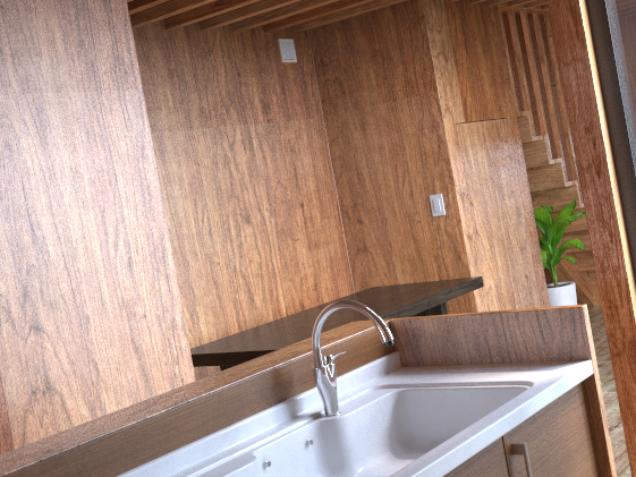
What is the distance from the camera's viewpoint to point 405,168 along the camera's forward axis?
19.7ft

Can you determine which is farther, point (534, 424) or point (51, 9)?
point (51, 9)

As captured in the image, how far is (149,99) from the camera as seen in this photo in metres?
5.09

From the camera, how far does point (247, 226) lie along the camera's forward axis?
5.59 meters

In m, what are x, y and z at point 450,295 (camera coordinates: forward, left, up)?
(5.08, -0.66, -0.28)

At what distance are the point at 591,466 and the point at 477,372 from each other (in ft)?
1.13

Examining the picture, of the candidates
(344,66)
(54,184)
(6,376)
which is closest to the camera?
(6,376)

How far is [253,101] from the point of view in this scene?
227 inches

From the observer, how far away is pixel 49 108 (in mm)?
2981

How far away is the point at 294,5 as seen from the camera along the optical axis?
5.41m

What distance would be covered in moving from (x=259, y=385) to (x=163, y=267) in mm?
1055

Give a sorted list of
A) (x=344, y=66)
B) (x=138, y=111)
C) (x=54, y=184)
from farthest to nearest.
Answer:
(x=344, y=66) > (x=138, y=111) > (x=54, y=184)

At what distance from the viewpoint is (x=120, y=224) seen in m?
3.16

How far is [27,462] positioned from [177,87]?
3654 mm

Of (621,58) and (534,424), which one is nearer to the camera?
(534,424)

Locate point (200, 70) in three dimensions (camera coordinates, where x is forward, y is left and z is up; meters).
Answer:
(5.42, 0.64, 0.91)

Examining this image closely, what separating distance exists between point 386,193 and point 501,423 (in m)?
4.08

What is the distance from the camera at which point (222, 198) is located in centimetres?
545

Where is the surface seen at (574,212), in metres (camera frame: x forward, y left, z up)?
(7.50, -1.89, 0.19)

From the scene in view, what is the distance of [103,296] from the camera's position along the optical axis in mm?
3073

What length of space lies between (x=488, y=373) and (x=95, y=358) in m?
1.20

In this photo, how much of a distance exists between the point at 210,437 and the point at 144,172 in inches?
51.9

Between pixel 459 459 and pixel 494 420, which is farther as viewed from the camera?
pixel 494 420
